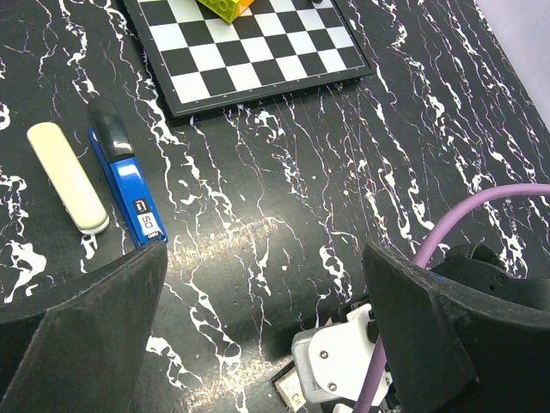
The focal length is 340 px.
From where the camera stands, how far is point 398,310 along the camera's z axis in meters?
0.11

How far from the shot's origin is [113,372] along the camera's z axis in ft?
0.33

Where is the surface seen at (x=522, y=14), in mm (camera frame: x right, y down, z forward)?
(505, -387, 663)

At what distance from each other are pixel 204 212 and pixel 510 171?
1.747 feet

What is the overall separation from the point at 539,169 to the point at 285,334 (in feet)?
1.87

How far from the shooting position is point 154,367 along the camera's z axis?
31.8 cm

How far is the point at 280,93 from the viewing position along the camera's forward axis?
0.43 meters

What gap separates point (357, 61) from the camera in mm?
497

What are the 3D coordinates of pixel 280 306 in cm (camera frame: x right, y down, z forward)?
(1.3, 10.9, 37.6)

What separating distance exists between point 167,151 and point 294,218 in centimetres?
16.9

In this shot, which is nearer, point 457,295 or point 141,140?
point 457,295

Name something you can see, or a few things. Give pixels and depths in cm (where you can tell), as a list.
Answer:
- blue stapler [129,188]: 31.5 cm
- purple cable [470,203]

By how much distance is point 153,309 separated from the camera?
133 mm

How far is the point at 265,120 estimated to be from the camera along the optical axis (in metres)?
0.44

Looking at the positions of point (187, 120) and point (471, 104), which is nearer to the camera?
point (187, 120)

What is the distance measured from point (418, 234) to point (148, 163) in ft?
1.20

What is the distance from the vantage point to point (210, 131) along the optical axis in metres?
0.41

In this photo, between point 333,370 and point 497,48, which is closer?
point 333,370
